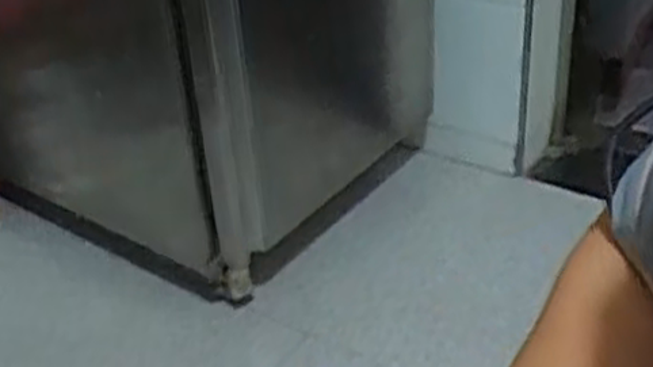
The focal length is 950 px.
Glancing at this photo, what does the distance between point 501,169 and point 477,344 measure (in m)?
0.47

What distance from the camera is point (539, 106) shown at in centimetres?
182.2

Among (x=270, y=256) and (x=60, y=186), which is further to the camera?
(x=60, y=186)

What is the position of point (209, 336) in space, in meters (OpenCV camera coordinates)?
(-0.204, 0.266, 1.646)

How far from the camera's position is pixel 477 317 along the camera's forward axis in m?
1.68

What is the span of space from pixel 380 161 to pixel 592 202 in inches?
16.31

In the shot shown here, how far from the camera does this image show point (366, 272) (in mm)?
1741

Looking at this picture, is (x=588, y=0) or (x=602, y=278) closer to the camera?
(x=602, y=278)

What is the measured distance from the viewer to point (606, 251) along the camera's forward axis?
41.9 cm

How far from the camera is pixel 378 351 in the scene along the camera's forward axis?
1618 millimetres

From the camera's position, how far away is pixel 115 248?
5.868ft

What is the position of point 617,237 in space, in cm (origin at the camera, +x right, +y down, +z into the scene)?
(12.6, 2.4, 42.1)

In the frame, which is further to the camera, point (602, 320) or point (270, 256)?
point (270, 256)

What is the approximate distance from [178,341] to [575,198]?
804 mm

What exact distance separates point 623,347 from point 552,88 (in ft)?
4.79

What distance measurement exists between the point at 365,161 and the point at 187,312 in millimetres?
445

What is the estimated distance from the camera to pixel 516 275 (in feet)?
5.71

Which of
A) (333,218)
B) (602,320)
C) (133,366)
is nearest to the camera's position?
(602,320)

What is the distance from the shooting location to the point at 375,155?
1843 mm

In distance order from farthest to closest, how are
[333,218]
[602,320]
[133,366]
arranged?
[333,218]
[133,366]
[602,320]

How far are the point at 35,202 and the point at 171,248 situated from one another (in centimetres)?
42.8

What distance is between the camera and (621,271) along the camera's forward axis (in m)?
0.41

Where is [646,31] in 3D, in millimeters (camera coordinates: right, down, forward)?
(680, -323, 2070)
